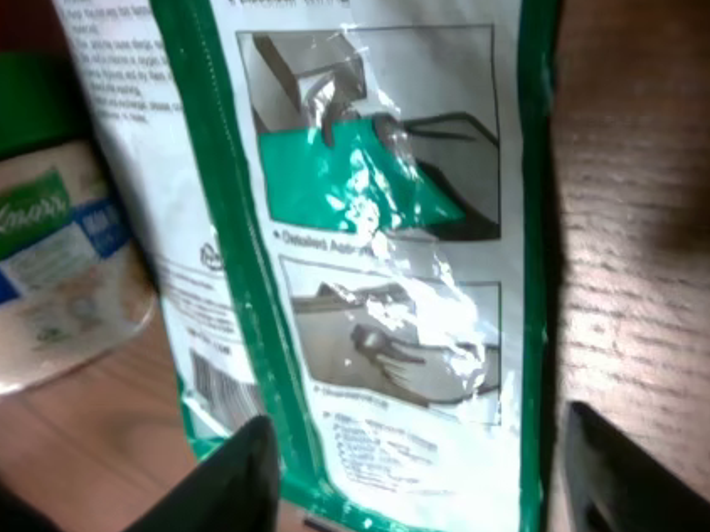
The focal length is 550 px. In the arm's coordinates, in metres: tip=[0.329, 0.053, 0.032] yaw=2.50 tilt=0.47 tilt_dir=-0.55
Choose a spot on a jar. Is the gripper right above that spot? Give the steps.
Jar: at (14, 292)
Where the gripper would land: (470, 357)
Error right in the image ≈ -0.111 m
Error up in the image ≈ 0.003 m
Image right, in the arm's axes = (cos(yaw), sin(yaw)) = (cos(2.50), sin(2.50)) = (-0.801, 0.598)
Image up, in the arm's axes = (-sin(yaw), cos(yaw)) = (-0.598, -0.801)
Move = error right × image right + error up × image up = -0.111 × (-0.801, 0.598) + 0.003 × (-0.598, -0.801) = (0.087, -0.069) m
Target = tip + move = (0.329, 0.053) + (0.087, -0.069) = (0.416, -0.016) m
Length of the move = √(0.087² + (-0.069)²) = 0.111 m
Lined up (within 0.02 m)? 0.111 ≥ 0.02, so no
